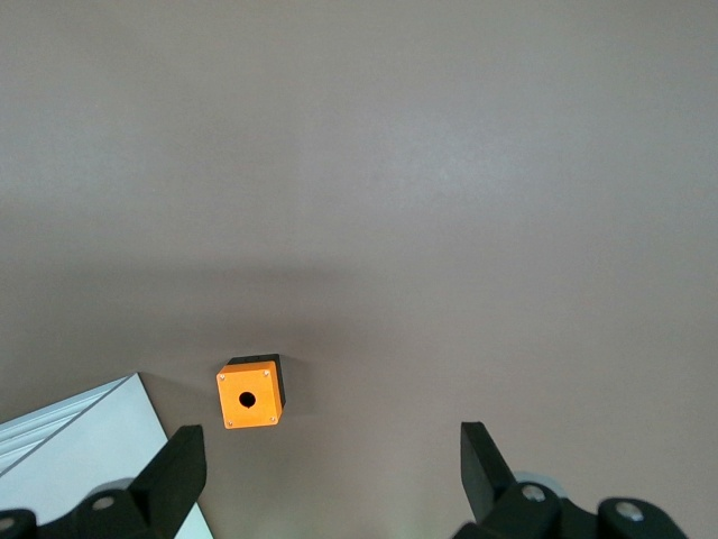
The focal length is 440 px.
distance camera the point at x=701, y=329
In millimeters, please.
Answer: 610 mm.
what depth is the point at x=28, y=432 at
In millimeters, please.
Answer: 504 mm.
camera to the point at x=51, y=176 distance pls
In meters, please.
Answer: 0.589 m.
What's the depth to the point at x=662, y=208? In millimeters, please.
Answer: 585 mm.
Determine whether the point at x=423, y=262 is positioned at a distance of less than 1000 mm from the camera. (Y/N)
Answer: Y.
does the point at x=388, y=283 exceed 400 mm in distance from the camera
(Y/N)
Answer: Y.
